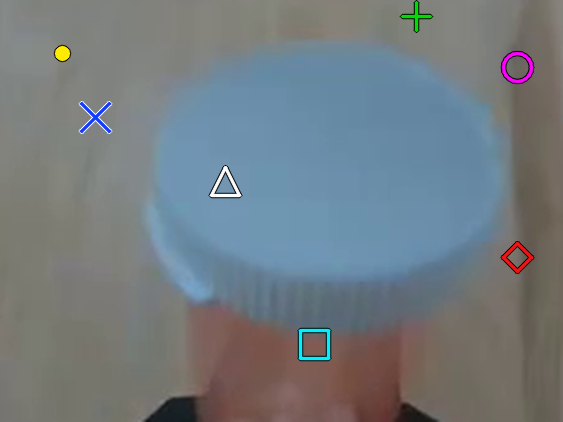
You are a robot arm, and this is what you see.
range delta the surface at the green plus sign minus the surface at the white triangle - 119 millimetres.
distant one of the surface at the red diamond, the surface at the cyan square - The surface at the red diamond.
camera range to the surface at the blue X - 164 millimetres.
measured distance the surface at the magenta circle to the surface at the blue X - 87 millimetres.
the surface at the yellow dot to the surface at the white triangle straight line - 125 millimetres.
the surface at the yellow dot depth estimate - 173 millimetres.
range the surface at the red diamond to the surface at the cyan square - 93 millimetres.
